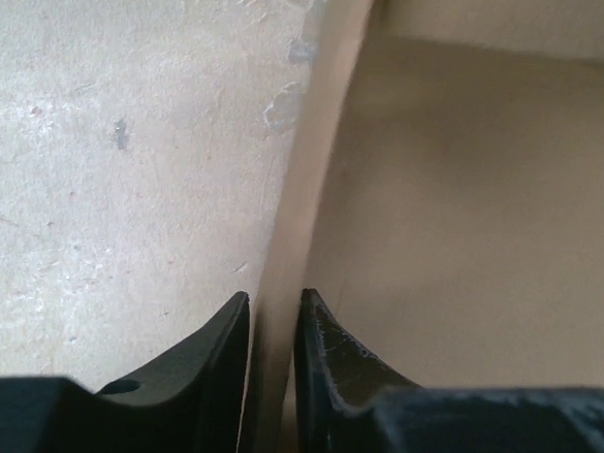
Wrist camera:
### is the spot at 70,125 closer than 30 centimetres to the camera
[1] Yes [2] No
[1] Yes

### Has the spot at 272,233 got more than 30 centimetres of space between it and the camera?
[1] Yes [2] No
[2] No

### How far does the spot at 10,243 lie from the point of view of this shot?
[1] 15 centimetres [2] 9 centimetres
[1] 15 centimetres

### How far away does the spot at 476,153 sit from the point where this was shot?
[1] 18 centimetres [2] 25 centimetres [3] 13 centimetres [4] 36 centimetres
[1] 18 centimetres

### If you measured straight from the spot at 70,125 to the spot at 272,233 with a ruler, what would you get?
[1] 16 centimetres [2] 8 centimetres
[2] 8 centimetres

